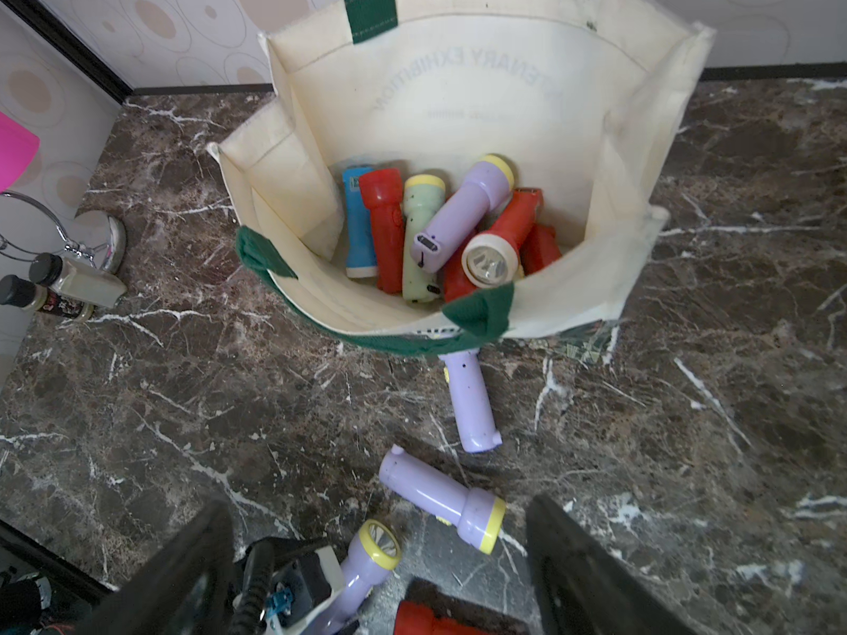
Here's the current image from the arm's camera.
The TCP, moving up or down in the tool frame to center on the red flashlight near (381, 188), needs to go 1.3 inches up.
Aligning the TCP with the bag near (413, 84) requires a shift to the right.
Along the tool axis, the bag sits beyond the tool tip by 12.5 inches.
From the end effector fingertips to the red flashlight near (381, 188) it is 12.6 inches.
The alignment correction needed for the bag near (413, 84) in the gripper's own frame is 1.2 inches right and 4.7 inches up.
